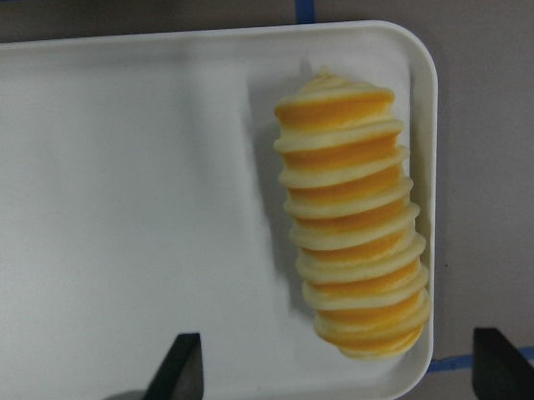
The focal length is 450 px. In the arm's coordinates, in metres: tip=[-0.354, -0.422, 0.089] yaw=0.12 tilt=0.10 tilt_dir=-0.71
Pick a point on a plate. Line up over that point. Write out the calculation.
Plate: pixel (140, 223)
Where the gripper would land: (317, 275)
Error right in the image ≈ -0.093 m
Error up in the image ≈ 0.020 m
Image right, in the arm's axes = (cos(yaw), sin(yaw)) = (cos(0.12), sin(0.12)) = (0.993, 0.120)
Image up, in the arm's axes = (-sin(yaw), cos(yaw)) = (-0.120, 0.993)
Move = error right · image right + error up · image up = -0.093 · (0.993, 0.120) + 0.020 · (-0.120, 0.993) = (-0.095, 0.009) m
New position = tip + move = (-0.354, -0.422) + (-0.095, 0.009) = (-0.449, -0.413) m
Distance to move = √((-0.095)² + 0.009²) = 0.095 m
Lined up to begin with (within 0.02 m)? 0.095 ≥ 0.02, so no
